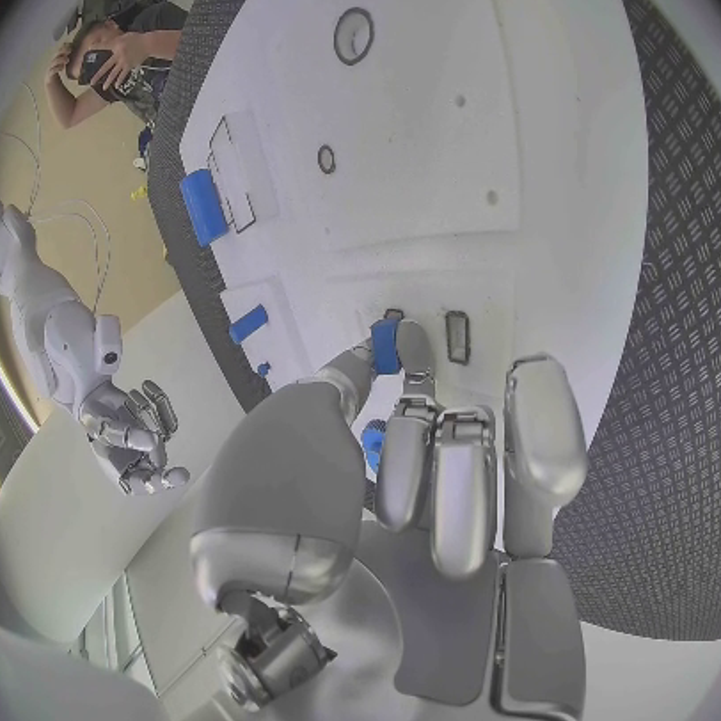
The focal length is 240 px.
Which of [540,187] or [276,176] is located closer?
[540,187]

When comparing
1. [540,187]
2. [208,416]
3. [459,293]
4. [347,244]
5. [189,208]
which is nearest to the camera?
[540,187]

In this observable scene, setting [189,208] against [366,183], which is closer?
[366,183]

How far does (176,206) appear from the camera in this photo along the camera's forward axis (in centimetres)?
31.0

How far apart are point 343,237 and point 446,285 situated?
0.059m

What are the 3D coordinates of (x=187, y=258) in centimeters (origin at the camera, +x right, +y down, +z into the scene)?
(-32.2, -15.8, 37.4)

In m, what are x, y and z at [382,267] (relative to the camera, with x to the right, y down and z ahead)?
(0.012, -0.040, 0.127)

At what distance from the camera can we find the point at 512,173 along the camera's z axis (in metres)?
0.066

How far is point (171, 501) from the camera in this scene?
3.606 ft

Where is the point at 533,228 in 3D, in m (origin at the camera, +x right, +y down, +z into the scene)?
(0.064, -0.041, 0.072)

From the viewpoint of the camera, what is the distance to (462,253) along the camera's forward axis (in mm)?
95

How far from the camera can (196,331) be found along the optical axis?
1.252 meters

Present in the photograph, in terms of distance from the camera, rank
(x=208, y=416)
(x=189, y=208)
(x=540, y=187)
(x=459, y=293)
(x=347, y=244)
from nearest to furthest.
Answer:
1. (x=540, y=187)
2. (x=459, y=293)
3. (x=347, y=244)
4. (x=189, y=208)
5. (x=208, y=416)

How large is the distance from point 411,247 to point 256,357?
0.251m

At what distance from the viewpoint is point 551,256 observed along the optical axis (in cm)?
7.1

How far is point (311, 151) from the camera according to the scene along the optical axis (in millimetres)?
113

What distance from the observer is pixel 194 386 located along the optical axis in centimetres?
126.5

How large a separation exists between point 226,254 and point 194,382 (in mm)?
1335

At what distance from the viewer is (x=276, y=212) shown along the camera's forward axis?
0.159 m

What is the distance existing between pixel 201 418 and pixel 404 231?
1620 mm

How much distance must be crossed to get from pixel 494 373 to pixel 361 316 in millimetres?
83

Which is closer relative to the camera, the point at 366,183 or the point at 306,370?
the point at 366,183
